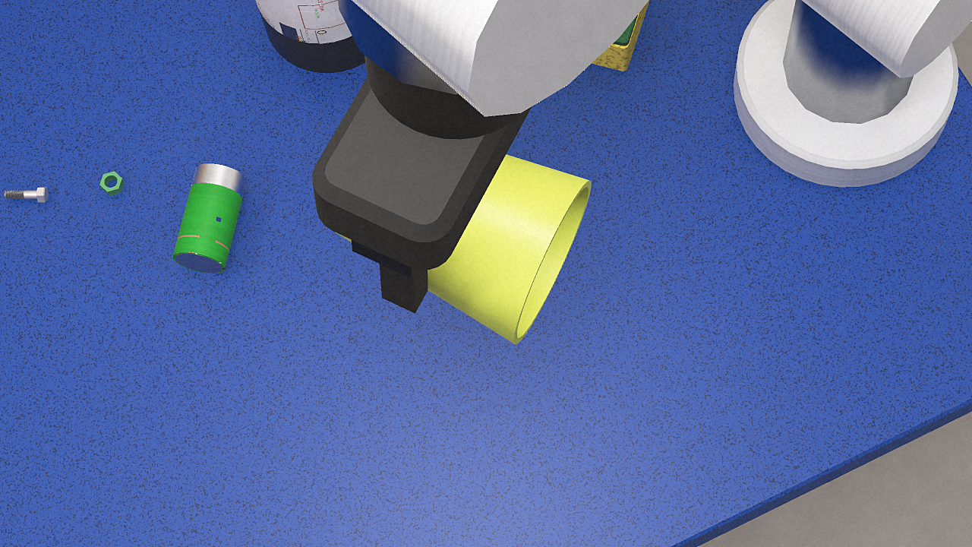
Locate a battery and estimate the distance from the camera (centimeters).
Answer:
(209, 218), 110.8 centimeters

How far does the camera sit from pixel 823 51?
1039mm

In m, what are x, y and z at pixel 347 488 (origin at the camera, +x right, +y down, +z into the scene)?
(-0.083, 0.128, 1.074)

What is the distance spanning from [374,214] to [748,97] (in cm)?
53.4

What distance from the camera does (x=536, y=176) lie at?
0.750m

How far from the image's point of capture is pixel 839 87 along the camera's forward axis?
41.93 inches

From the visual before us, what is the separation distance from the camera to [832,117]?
1101 millimetres

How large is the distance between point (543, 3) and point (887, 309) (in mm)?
638

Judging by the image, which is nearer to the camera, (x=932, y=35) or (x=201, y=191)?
(x=932, y=35)

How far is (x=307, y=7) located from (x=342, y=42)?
0.171 ft

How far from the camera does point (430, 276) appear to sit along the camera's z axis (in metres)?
0.755

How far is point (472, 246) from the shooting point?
2.424 feet

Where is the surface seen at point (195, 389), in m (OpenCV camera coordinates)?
(-0.178, 0.071, 1.102)

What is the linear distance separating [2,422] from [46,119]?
0.674 ft

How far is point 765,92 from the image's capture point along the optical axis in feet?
3.662

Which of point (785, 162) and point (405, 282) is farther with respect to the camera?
point (785, 162)

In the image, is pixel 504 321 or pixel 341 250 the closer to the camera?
pixel 504 321

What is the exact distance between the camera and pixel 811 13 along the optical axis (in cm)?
102.2
